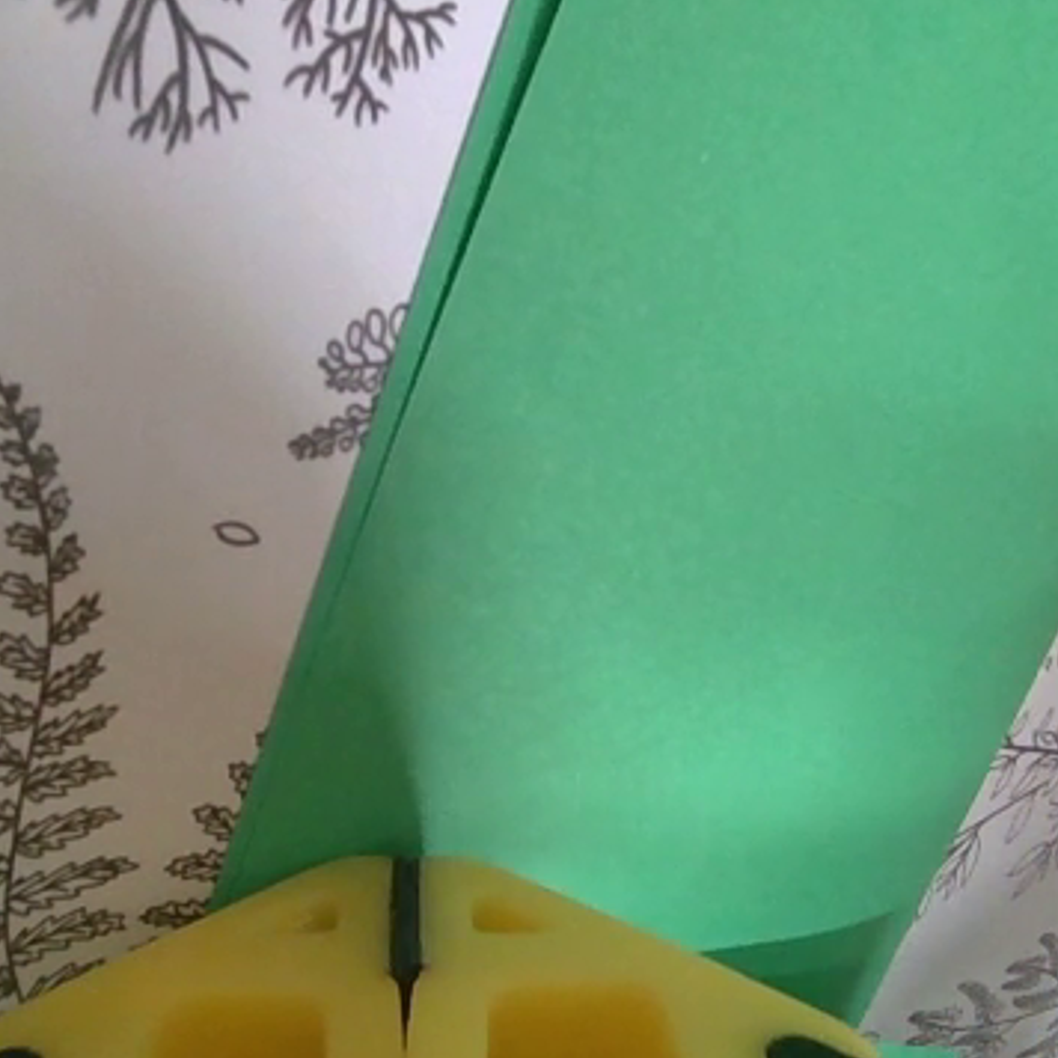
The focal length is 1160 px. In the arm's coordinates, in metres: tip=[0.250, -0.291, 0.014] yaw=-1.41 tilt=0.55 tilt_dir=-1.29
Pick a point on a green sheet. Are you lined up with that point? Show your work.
Green sheet: pixel (803, 337)
Spot straight below the gripper: (394, 902)
Gap right in the picture ≈ 0.039 m
Gap up in the picture ≈ 0.041 m
Picture right, in the arm's axes = (cos(yaw), sin(yaw)) = (cos(-1.41), sin(-1.41)) = (0.160, -0.987)
Picture up, in the arm's axes = (-sin(yaw), cos(yaw)) = (0.987, 0.160)
Move = gap right * picture right + gap up * picture up = 0.039 * (0.160, -0.987) + 0.041 * (0.987, 0.160) = (0.047, -0.032) m
Target = tip + move = (0.250, -0.291) + (0.047, -0.032) = (0.297, -0.323) m
Length of the move = sqrt(0.047^2 + (-0.032)^2) = 0.057 m
Lined up (within 0.02 m)? 0.057 >= 0.02, so no
